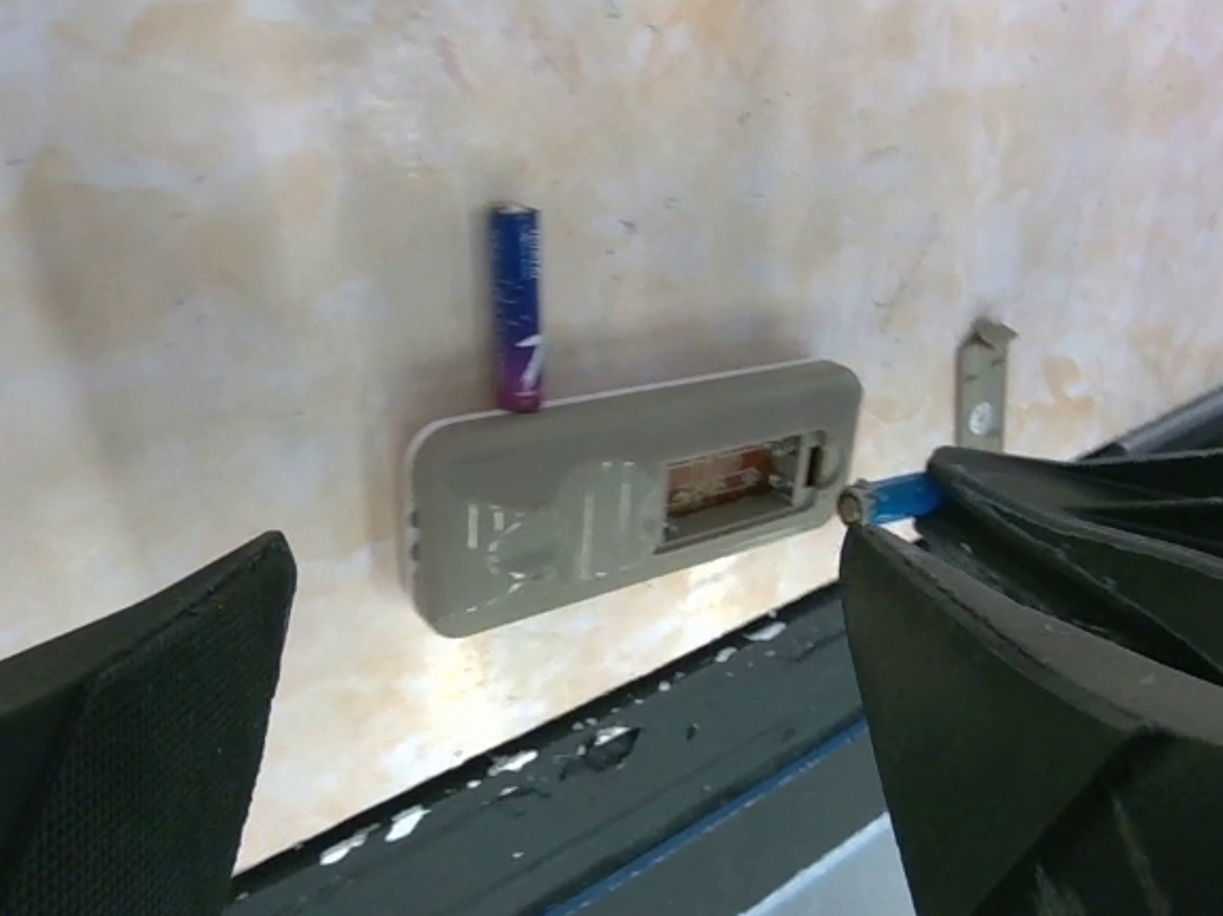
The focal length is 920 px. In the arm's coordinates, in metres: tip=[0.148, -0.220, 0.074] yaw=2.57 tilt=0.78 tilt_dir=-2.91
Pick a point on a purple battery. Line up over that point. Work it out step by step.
Purple battery: pixel (509, 217)
Spot straight below the gripper: (424, 450)
Error right in the image ≈ 0.022 m
Error up in the image ≈ 0.046 m
Image right, in the arm's axes = (cos(yaw), sin(yaw)) = (cos(2.57), sin(2.57)) = (-0.841, 0.541)
Image up, in the arm's axes = (-sin(yaw), cos(yaw)) = (-0.541, -0.841)
Move = error right · image right + error up · image up = 0.022 · (-0.841, 0.541) + 0.046 · (-0.541, -0.841) = (-0.043, -0.027) m
New position = tip + move = (0.148, -0.220) + (-0.043, -0.027) = (0.105, -0.247) m
Length of the move = √((-0.043)² + (-0.027)²) = 0.051 m
Lined up before the move (within 0.02 m)? 0.051 ≥ 0.02, so no
